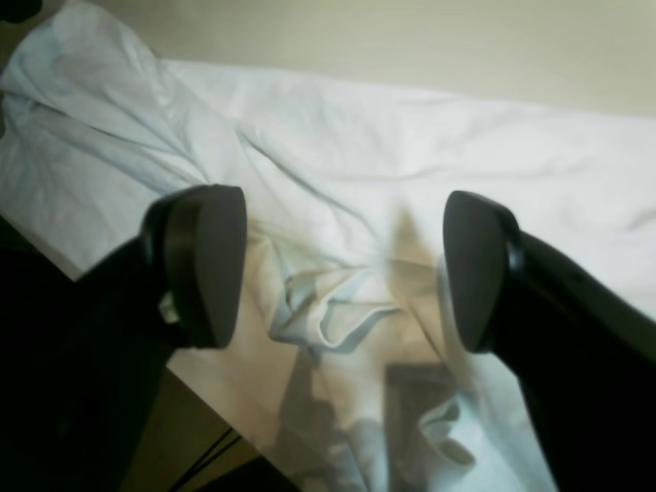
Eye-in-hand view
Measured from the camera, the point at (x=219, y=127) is 10.6 inches away.
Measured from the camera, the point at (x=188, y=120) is 11.0 inches away.
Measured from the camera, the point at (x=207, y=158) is 10.6 inches away.
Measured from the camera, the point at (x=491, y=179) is 7.5 inches away.
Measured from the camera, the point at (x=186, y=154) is 10.8 inches away.
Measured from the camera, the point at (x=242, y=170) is 10.1 inches away.
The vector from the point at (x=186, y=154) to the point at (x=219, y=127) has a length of 1.2 inches.
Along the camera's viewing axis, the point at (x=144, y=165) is 11.2 inches out.
